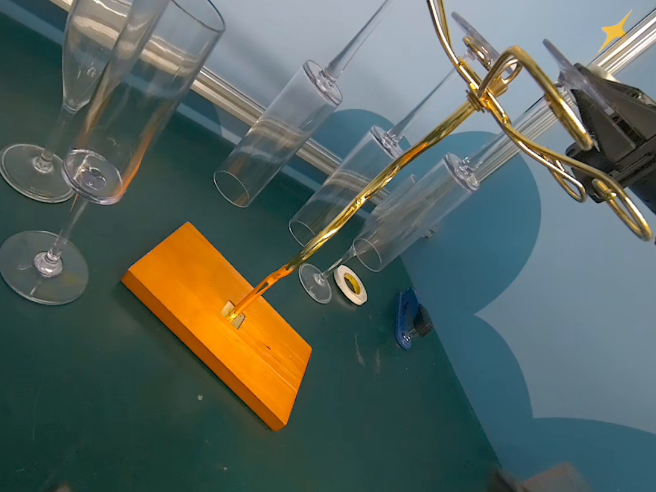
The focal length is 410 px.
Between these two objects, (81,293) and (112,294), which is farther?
(112,294)

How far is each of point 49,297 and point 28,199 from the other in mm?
97

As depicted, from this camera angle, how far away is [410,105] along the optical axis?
2.686 feet

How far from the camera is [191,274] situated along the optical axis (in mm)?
402

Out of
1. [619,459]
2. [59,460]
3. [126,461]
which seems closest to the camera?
[59,460]

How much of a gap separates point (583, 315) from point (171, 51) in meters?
0.824

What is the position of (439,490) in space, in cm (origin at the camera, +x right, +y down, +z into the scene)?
(14.8, 31.5, 56.8)

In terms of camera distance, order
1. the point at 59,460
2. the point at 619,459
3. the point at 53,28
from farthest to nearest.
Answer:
1. the point at 619,459
2. the point at 53,28
3. the point at 59,460

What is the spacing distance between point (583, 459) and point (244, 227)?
0.679 meters

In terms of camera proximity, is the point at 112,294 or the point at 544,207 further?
the point at 544,207

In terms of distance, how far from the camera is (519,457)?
31.10 inches

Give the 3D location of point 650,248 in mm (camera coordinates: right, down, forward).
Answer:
(535, 7, 764)

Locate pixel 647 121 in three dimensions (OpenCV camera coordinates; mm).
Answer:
(248, -91, 363)

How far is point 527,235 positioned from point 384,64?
0.441 metres

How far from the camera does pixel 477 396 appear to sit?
864 mm

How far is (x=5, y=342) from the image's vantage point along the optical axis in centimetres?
25.8

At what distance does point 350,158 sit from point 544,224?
610 mm

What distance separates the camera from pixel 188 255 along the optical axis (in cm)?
41.5

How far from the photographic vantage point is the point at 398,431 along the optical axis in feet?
1.881

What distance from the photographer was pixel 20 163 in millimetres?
346

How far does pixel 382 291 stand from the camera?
2.621 feet

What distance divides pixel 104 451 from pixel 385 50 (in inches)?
26.35

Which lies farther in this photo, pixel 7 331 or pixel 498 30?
pixel 498 30
